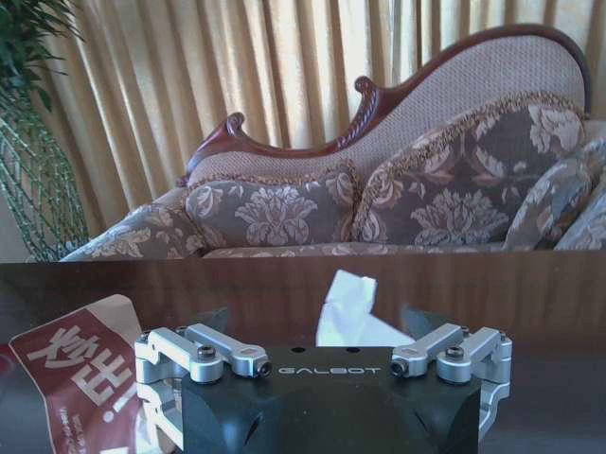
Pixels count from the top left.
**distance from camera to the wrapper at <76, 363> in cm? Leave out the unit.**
24

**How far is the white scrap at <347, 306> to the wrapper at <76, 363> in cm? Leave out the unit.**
19

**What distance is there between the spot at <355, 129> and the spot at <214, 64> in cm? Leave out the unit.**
102

